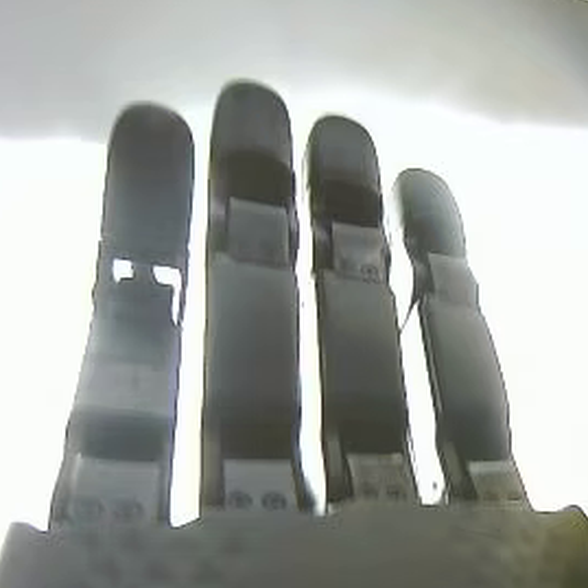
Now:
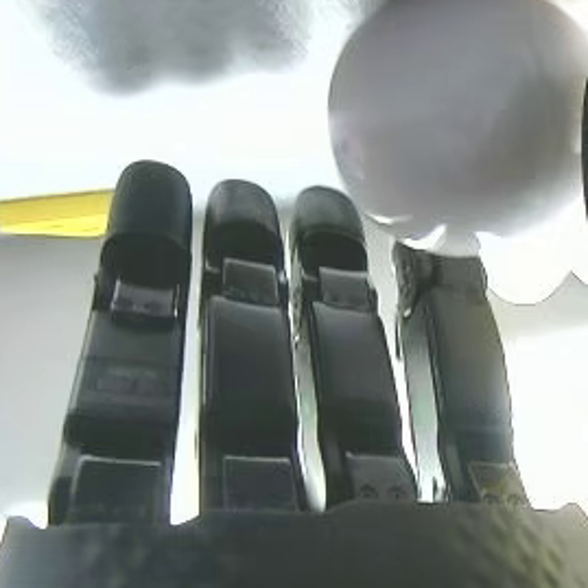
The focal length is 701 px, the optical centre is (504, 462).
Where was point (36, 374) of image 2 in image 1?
out of view
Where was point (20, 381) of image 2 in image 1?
out of view
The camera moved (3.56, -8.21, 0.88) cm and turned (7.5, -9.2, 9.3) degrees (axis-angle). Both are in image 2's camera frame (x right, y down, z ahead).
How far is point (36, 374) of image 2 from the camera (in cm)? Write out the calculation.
Match in image 1: out of view, so can't triangulate
Depth ≈ 31.5 cm
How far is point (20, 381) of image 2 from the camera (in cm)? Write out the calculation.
Match in image 1: out of view, so can't triangulate
Depth ≈ 31.3 cm
